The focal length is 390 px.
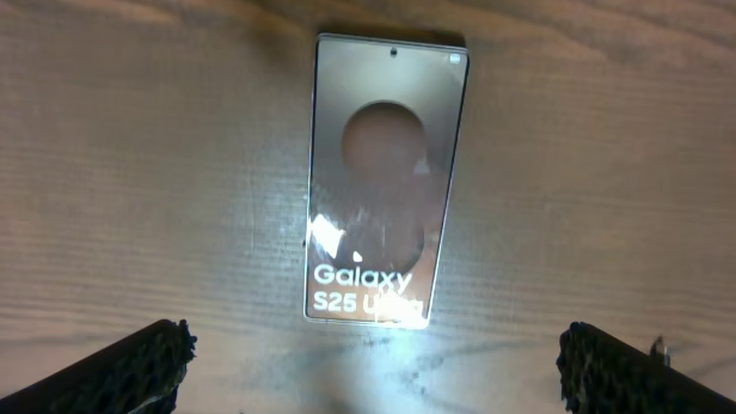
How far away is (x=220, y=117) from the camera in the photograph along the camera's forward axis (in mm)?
203

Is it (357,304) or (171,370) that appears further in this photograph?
(357,304)

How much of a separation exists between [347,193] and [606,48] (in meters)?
0.158

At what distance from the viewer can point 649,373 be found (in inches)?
2.69

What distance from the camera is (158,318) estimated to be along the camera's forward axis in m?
0.242

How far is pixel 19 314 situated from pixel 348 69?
243 mm

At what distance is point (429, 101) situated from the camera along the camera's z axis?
0.662ft

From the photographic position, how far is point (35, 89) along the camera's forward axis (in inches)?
7.61

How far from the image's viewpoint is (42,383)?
6.5 centimetres

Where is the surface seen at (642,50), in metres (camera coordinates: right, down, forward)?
(0.146, -0.083, 0.202)

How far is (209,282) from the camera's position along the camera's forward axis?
235 mm

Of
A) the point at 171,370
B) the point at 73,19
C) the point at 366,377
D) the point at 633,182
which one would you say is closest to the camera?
the point at 171,370

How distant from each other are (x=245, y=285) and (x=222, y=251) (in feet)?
0.082

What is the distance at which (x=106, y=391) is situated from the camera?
72mm

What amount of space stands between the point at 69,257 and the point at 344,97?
0.183m

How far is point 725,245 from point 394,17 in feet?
0.837

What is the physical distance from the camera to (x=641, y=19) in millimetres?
197

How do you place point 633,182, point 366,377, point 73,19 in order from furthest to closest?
point 366,377
point 633,182
point 73,19

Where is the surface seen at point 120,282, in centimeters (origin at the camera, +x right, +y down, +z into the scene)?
(-14.7, 4.5, 23.2)

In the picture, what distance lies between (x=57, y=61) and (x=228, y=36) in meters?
0.084

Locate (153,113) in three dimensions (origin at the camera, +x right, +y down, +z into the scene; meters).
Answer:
(-0.110, -0.048, 0.200)

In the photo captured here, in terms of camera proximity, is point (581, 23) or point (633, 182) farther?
point (633, 182)

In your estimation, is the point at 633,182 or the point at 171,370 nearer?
the point at 171,370
